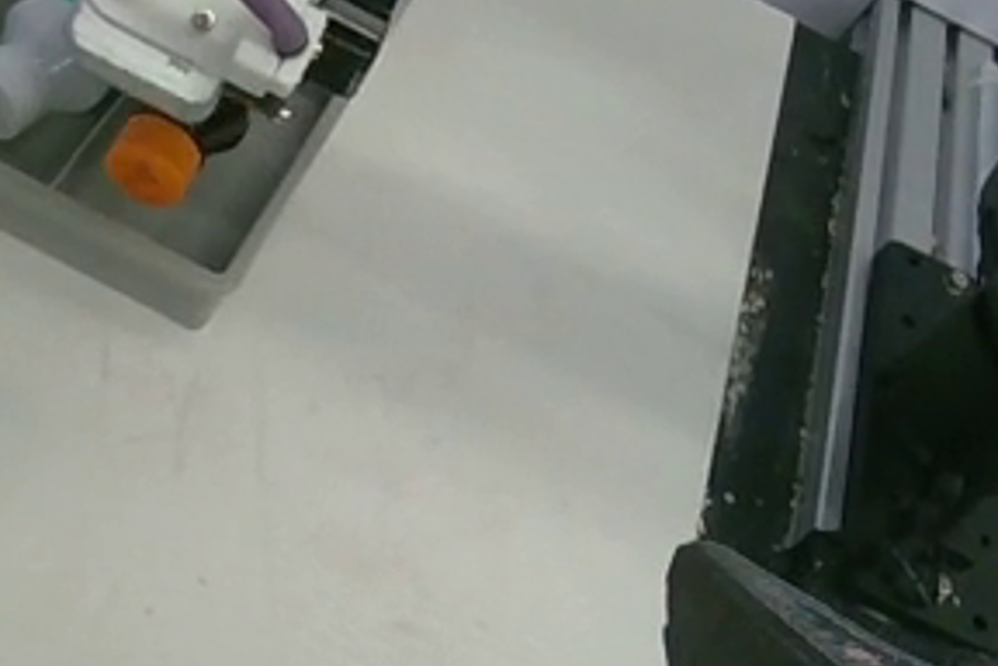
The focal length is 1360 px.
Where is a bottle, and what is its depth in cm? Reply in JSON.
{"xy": [36, 74], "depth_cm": 48.7}
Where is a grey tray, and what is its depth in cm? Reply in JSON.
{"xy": [36, 185], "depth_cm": 46.0}
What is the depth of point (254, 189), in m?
0.530
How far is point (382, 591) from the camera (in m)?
0.454
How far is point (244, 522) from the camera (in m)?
0.453
